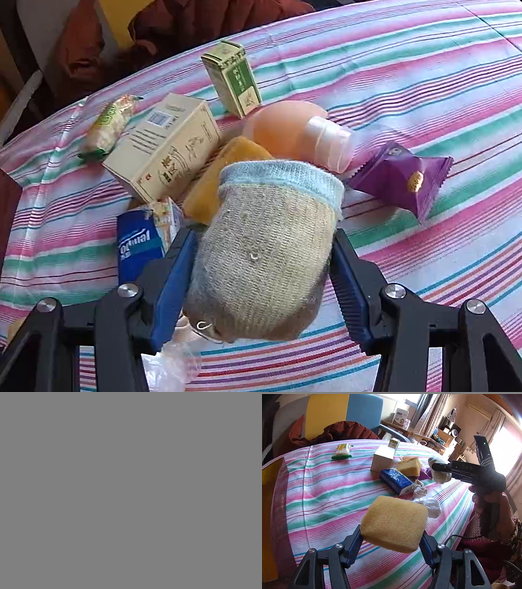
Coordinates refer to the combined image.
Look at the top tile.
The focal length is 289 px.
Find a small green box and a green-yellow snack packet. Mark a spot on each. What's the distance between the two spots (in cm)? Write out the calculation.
Small green box: at (236, 78), depth: about 26.2 cm
Green-yellow snack packet: at (107, 125), depth: about 31.2 cm
Offset in the image plane: about 16.6 cm
Depth offset = 31.2 - 26.2 = 5.0 cm
Straight-line distance = sqrt(offset in the image plane^2 + depth offset^2) = sqrt(16.6^2 + 5.0^2) = 17.3 cm
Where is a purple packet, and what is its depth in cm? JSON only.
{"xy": [408, 180], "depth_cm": 16.3}
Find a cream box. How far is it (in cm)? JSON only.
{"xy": [168, 153], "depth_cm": 22.4}
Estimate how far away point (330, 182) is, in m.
0.11
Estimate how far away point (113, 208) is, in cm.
25.5
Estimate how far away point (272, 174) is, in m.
0.11
